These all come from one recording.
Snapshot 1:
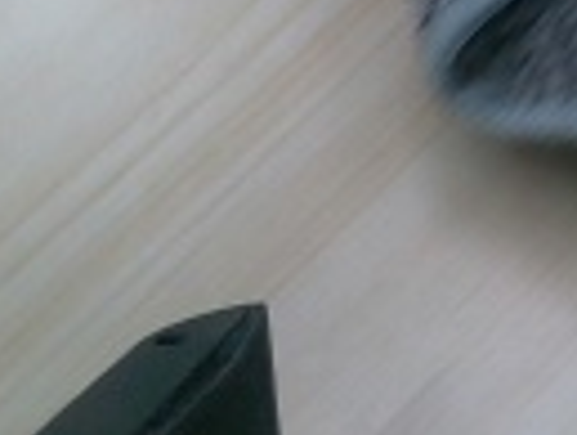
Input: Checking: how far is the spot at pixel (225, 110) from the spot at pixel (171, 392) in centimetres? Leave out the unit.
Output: 8.3
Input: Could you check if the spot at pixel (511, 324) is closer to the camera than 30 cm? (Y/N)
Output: Y
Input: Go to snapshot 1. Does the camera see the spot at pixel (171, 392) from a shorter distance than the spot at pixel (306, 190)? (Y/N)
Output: Y
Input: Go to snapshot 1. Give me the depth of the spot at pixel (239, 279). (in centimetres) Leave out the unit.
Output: 14.1
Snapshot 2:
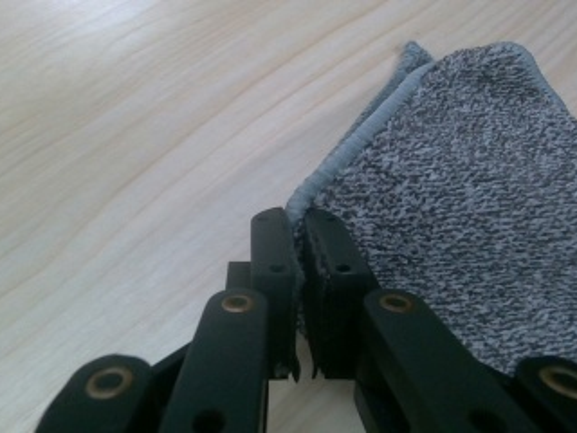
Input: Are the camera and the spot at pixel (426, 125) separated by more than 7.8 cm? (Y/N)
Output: Y
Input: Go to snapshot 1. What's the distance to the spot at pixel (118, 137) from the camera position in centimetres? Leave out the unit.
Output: 15.9
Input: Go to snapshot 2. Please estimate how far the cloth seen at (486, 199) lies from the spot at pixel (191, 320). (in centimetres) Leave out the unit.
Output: 10.7
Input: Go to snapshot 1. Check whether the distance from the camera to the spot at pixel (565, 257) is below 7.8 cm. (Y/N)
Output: N
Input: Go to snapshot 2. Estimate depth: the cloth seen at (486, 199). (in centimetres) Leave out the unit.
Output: 13.7
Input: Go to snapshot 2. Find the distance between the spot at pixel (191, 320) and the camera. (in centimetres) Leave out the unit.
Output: 12.9
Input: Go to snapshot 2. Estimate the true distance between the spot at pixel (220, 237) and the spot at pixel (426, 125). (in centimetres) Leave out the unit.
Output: 8.7
